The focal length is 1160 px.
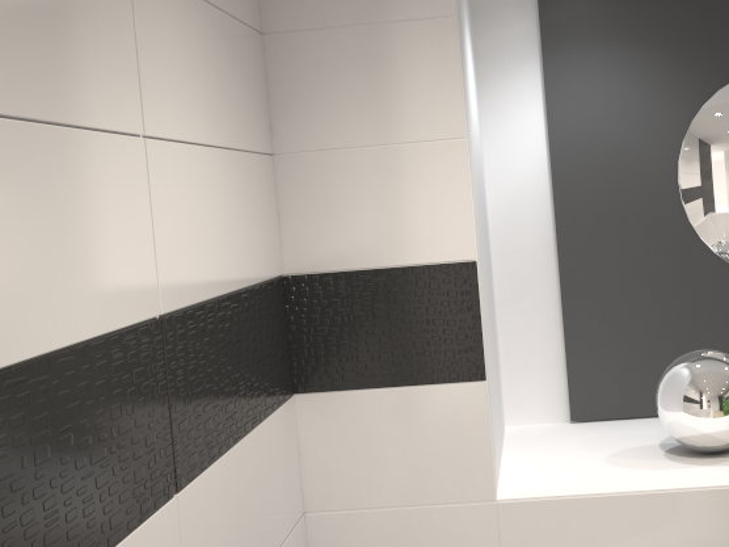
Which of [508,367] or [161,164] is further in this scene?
[508,367]

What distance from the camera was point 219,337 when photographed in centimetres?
216

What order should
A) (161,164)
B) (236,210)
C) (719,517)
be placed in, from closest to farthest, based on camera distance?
(161,164) < (236,210) < (719,517)

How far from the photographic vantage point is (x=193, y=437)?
1959 millimetres

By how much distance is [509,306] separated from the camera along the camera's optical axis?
350cm

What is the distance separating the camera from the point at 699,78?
3.34 meters

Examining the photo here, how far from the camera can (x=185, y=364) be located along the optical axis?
6.38ft

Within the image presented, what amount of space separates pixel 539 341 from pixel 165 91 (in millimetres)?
1839

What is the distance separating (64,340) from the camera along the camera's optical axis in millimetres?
1474

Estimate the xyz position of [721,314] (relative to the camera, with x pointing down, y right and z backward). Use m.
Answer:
(0.12, 1.06, -3.38)

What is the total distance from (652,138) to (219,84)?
1.57 meters

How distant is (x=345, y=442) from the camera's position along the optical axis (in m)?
2.73

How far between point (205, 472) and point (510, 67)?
1865 mm

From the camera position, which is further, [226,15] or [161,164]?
[226,15]

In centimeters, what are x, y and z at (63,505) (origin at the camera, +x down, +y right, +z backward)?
(28, -36, -144)

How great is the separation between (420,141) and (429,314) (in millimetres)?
399

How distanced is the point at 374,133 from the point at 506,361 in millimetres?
1105

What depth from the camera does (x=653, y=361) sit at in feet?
11.2

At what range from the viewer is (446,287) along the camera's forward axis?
267cm

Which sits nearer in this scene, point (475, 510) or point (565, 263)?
point (475, 510)

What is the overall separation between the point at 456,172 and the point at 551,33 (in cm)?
95

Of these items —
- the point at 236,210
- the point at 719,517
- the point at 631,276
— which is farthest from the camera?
the point at 631,276

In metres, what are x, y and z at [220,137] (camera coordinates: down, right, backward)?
(-0.26, -0.28, -2.27)
